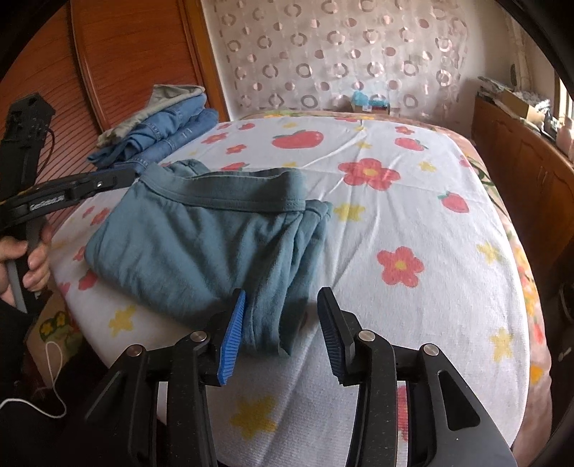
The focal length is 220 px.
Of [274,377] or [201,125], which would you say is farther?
[201,125]

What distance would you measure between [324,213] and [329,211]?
0.015 meters

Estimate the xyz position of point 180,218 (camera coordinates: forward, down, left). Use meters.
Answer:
(0.179, -0.017, 0.088)

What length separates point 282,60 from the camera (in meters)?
1.555

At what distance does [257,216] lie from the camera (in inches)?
6.39

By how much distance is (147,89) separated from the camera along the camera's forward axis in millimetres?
749

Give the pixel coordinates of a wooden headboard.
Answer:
(136, 61)

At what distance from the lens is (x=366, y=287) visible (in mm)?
130

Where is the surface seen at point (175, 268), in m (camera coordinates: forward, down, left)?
(0.144, 0.021, 0.076)

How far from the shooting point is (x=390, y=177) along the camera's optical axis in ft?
0.688

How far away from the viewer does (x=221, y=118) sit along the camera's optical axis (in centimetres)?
205.6

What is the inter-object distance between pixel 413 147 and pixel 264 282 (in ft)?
0.935

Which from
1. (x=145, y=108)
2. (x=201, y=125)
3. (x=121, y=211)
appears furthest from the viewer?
(x=201, y=125)

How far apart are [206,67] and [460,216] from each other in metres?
2.379

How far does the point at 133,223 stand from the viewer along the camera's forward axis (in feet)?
0.577

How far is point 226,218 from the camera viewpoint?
17.0 centimetres

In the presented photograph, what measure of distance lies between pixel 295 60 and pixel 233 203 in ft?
6.824

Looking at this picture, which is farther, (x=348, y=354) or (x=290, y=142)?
(x=290, y=142)
